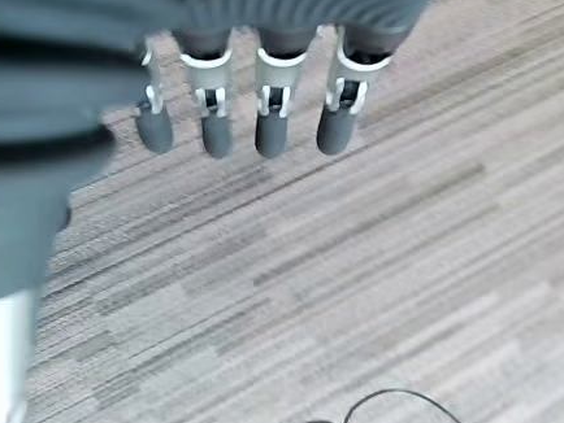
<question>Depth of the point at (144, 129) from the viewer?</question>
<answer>171 millimetres</answer>
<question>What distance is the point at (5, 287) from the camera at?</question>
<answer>75 millimetres</answer>
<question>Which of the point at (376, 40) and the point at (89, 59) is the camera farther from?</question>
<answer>The point at (376, 40)</answer>
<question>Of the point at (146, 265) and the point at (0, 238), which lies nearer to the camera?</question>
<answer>The point at (0, 238)</answer>
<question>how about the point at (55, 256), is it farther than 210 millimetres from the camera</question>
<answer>Yep</answer>
